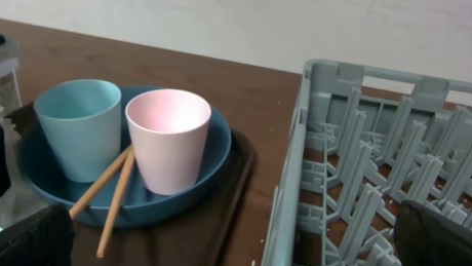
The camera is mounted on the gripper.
measured depth of the pink cup at (168, 112) (inches):
12.9
the light-blue cup at (79, 106) L/R of the gripper:
left
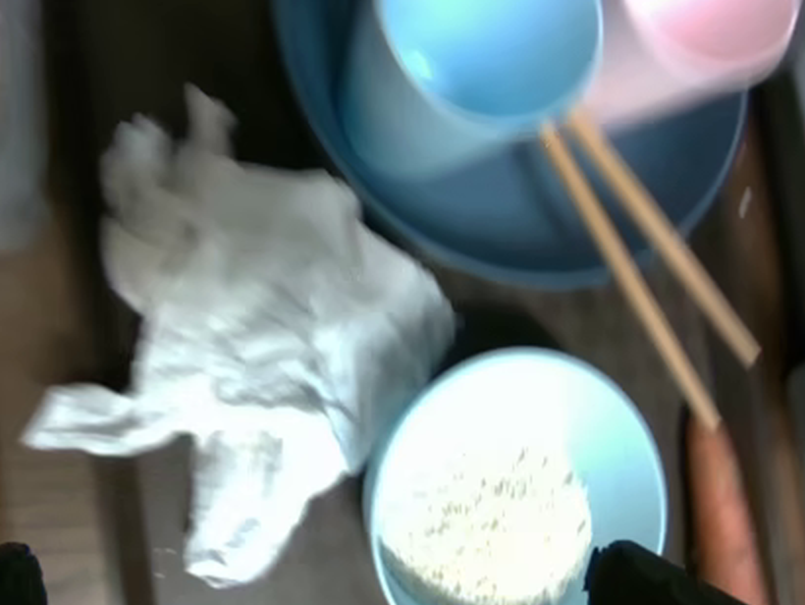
measured depth of the white tissue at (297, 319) (inches):
9.1
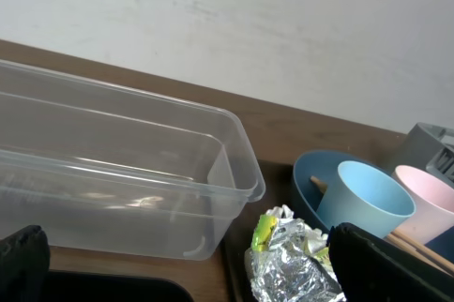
measured depth of the silver wrapper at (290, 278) (inches):
9.4
